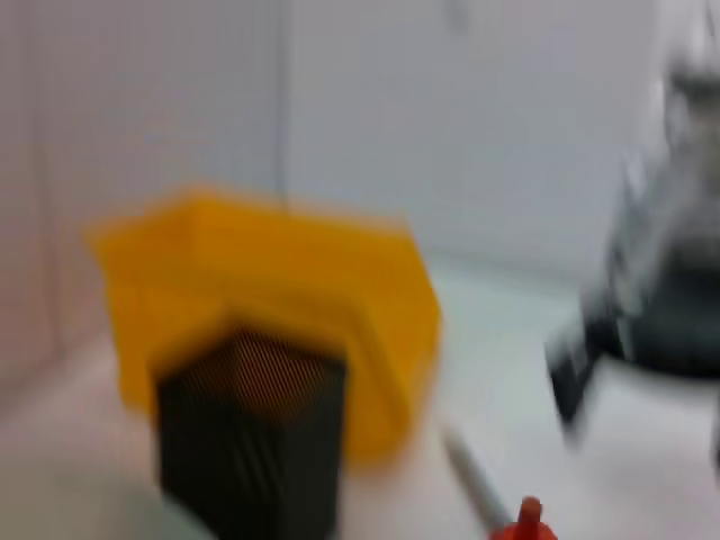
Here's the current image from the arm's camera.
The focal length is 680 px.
Camera distance of the spot at pixel (110, 72)? Reply in plain English.
Answer: Depth: 53.3cm.
which of the spot at pixel (678, 424) and the spot at pixel (365, 357) does the camera see from farther away
Reply in plain English.
Answer: I think the spot at pixel (678, 424).
What's the camera's distance to the spot at pixel (135, 107)? Reply in plain English.
Answer: I'd say 57.1cm.
Need the farther of the spot at pixel (510, 23) and the spot at pixel (39, 57) from the camera. Reply in plain English.
Answer: The farther one is the spot at pixel (510, 23).
What is the depth value of the spot at pixel (149, 266)? Reply in plain English.
Answer: About 43.6cm.
